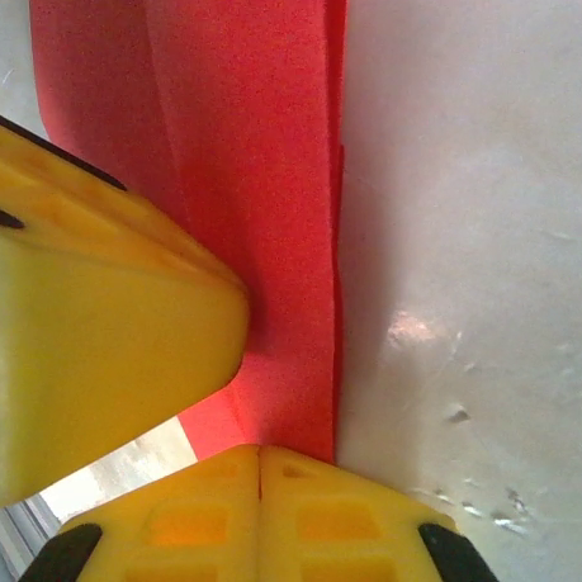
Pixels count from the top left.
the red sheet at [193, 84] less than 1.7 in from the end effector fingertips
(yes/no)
no
